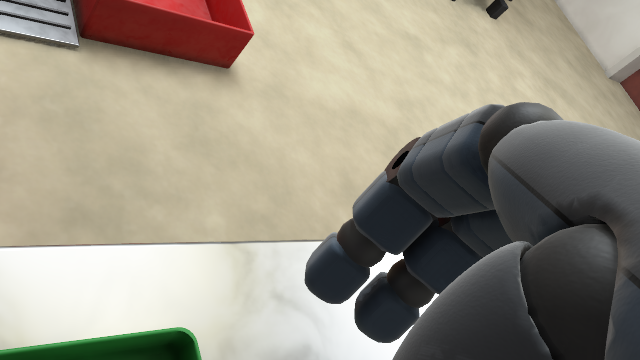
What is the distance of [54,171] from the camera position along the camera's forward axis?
140.3cm

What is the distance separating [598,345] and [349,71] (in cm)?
253.3

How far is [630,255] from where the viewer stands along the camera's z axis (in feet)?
0.206

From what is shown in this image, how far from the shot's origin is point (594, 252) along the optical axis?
0.221 feet

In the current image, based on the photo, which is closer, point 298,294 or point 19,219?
point 298,294

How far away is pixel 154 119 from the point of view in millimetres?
1694

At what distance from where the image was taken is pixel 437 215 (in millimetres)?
148

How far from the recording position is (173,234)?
1.509 meters

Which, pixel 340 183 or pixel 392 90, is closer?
pixel 340 183

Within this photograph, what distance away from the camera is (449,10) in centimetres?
379.3

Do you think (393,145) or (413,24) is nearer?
(393,145)

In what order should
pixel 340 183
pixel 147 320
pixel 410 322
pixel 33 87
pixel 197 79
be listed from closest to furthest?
pixel 410 322 < pixel 147 320 < pixel 33 87 < pixel 197 79 < pixel 340 183

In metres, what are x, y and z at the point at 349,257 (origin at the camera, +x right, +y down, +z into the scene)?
(0.008, 0.021, 0.159)

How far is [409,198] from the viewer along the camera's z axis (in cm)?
15.1

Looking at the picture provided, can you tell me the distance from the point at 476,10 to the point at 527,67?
548 mm

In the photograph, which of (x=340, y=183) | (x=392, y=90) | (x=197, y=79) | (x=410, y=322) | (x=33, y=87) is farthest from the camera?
(x=392, y=90)

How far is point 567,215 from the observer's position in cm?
7.8

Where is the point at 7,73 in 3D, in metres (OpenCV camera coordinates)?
(-0.802, -0.273, 1.478)

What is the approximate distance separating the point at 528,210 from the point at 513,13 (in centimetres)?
504.4

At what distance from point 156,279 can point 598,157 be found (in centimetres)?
31.8

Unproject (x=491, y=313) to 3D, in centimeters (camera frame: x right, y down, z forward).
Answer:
(2.1, 1.6, 7.0)

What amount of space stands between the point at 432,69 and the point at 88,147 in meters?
2.066

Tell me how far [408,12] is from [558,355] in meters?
3.459
